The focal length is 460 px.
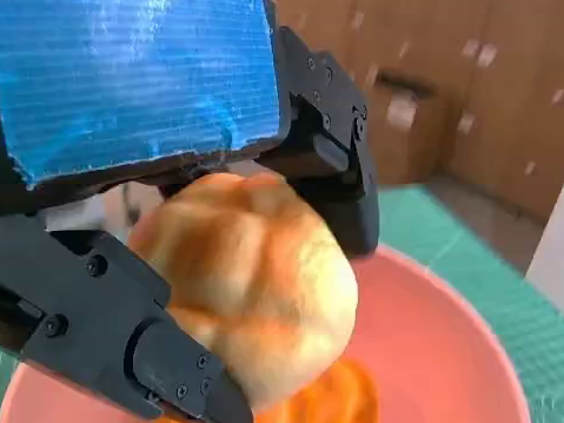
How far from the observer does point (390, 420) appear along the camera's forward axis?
0.224 m

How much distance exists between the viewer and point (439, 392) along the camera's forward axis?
0.208 m

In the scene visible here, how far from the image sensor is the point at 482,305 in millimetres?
348

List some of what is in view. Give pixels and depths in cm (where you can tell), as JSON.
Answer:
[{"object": "bowl", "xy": [456, 411], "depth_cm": 19.5}, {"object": "roll", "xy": [257, 285]}]

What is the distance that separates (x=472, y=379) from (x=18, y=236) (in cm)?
18.3

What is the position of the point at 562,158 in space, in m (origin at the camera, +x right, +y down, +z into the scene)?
(0.901, -0.170, 1.486)

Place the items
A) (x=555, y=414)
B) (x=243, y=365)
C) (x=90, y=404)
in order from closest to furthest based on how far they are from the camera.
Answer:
1. (x=243, y=365)
2. (x=90, y=404)
3. (x=555, y=414)

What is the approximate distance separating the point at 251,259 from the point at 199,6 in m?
0.064

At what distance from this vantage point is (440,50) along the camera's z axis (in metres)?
1.734

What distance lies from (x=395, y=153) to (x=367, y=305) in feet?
5.195

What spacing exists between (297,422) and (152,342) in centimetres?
13.8

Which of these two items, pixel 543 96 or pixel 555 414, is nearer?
pixel 555 414

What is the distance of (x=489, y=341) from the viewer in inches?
7.31

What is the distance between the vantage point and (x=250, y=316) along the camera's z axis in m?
0.111

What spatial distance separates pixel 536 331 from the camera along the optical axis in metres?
0.326

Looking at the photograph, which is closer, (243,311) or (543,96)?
(243,311)

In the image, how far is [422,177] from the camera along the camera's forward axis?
72.66 inches

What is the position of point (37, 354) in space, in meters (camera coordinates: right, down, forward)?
(-0.040, 0.023, 0.073)
